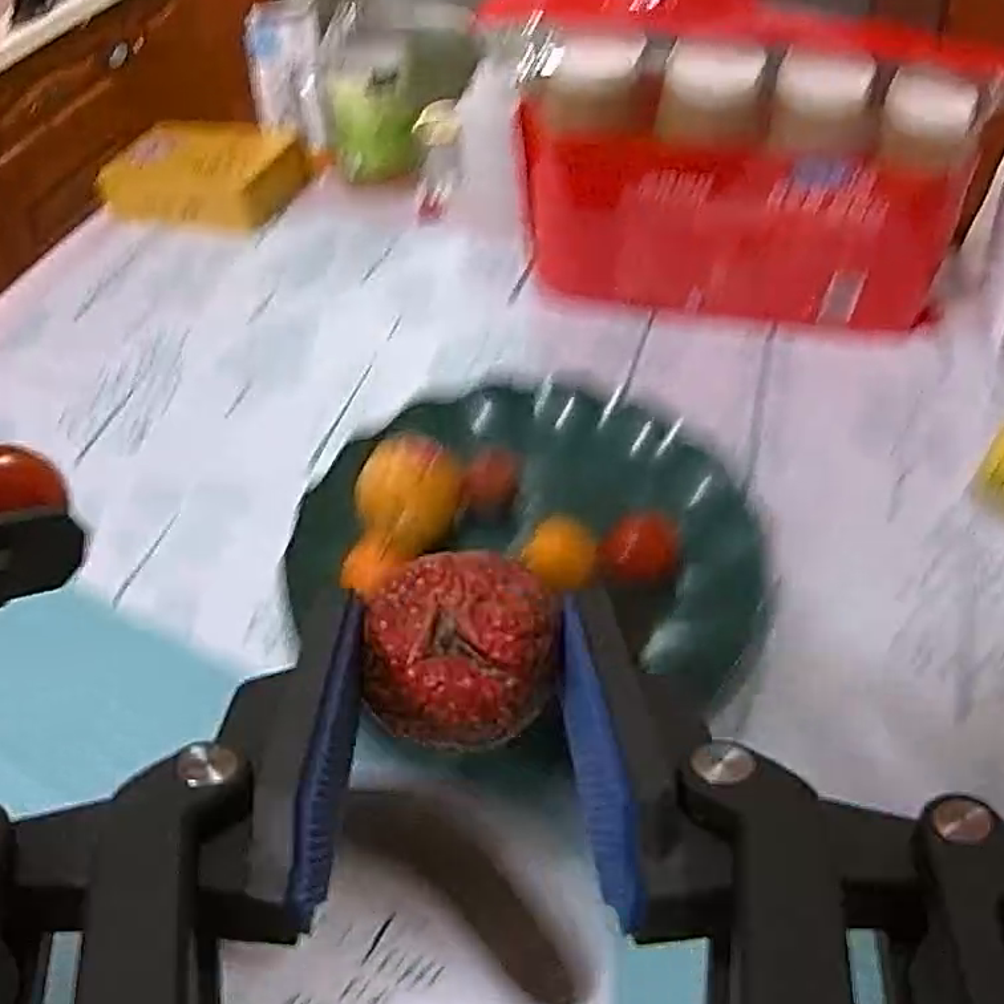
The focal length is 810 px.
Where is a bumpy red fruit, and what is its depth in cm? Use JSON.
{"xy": [454, 647], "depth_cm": 10.9}
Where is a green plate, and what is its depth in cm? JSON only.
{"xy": [724, 547], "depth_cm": 39.3}
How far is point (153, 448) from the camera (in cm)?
50.6
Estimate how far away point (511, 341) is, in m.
0.545
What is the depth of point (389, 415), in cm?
47.3
